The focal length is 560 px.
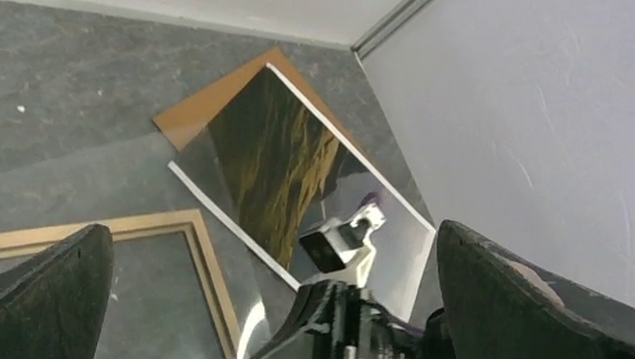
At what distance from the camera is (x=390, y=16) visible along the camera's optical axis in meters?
1.036

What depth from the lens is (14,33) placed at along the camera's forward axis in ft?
2.002

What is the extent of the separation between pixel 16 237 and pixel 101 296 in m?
0.424

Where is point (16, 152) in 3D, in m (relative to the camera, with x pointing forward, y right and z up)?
(0.550, -0.308, 0.028)

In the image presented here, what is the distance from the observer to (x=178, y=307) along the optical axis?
593 mm

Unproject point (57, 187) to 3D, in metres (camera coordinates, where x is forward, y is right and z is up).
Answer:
(0.562, -0.270, -0.008)

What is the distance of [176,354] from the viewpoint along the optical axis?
56.9 centimetres

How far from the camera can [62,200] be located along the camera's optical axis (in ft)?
1.841

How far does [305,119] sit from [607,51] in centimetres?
44.2

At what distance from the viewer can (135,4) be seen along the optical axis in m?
0.743

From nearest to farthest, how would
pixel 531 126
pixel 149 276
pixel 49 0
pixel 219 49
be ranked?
1. pixel 149 276
2. pixel 49 0
3. pixel 219 49
4. pixel 531 126

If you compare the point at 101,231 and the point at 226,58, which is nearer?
the point at 101,231

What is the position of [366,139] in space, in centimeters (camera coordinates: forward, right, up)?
(96.0, 8.1, 6.9)

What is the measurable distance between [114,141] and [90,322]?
54.2cm

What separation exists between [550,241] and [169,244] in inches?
22.87

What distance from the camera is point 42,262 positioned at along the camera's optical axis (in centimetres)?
10.6

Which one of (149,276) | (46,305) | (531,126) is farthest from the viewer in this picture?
(531,126)

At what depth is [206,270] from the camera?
62.3 cm

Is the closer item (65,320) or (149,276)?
(65,320)

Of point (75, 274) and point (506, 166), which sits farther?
point (506, 166)

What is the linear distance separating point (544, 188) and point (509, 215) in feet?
0.237

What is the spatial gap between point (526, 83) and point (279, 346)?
2.122 feet

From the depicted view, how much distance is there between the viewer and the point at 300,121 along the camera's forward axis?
858 mm
